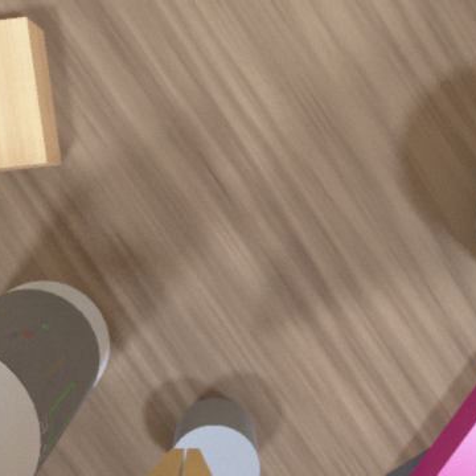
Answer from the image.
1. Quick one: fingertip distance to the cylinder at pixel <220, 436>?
3.6 cm
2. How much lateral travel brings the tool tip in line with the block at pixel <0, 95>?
left 6.1 cm
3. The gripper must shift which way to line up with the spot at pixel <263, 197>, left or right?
right
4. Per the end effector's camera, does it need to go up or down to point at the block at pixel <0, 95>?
up
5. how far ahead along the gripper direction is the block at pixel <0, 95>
4.1 cm
